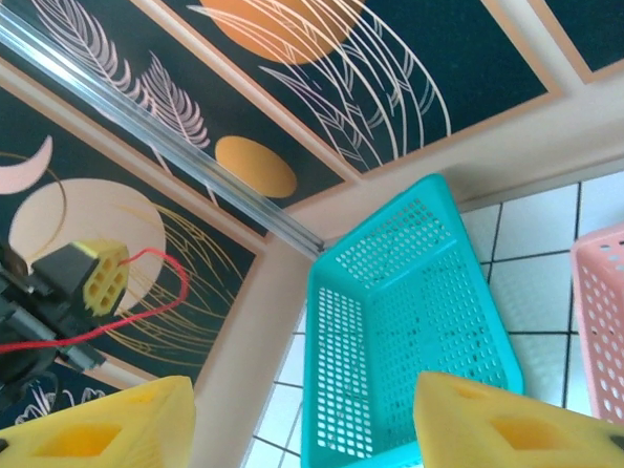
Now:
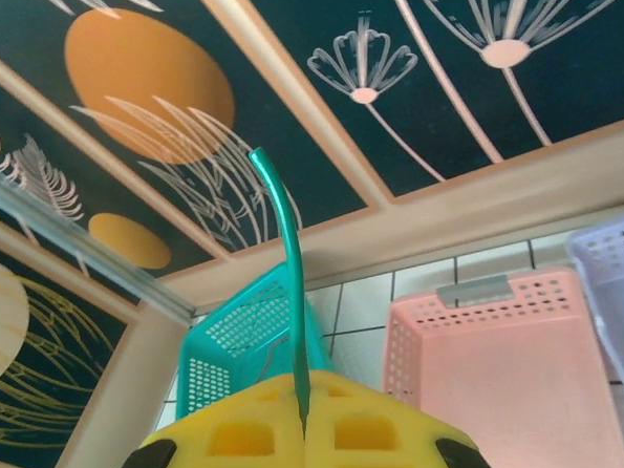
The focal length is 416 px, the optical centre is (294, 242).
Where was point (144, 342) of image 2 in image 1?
[272, 274]
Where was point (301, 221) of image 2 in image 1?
[450, 124]
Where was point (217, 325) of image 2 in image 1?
[348, 252]
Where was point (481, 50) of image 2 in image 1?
out of view
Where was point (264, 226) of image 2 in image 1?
[403, 134]
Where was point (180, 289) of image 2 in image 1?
[307, 220]
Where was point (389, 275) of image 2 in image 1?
[573, 188]
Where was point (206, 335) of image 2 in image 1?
[336, 262]
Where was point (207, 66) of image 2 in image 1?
out of view
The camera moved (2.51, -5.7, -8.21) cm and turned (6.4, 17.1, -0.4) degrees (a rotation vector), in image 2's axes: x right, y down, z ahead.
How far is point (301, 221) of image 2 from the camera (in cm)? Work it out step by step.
Match in image 1: (450, 124)
Lens distortion: small
With the camera's turn undone = (450, 124) rotated by (-6.4, -17.1, 0.4) degrees = (318, 179)
Disparity in y = 179 − 221 = -42 px
Pixels from centre = 179 − 242 = -63 px
Depth = (focal length × move down − pixels from centre × move ahead) ÷ disparity = (416 × (-5.7) − (-63) × (-8.21)) ÷ (-42) = (-2371.2 − 517.23) ÷ (-42) = -2888.43 ÷ (-42) = 68.8 cm
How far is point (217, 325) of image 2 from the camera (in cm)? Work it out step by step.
Match in image 1: (348, 252)
Lens distortion: small
With the camera's turn undone = (348, 252) rotated by (-6.4, -17.1, 0.4) degrees = (222, 299)
Disparity in y = 299 − 325 = -26 px
Pixels from centre = 299 − 242 = 57 px
Depth = (focal length × move down − pixels from centre × move ahead) ÷ disparity = (416 × (-5.7) − 57 × (-8.21)) ÷ (-26) = (-2371.2 − (-467.97)) ÷ (-26) = -1903.23 ÷ (-26) = 73.2 cm
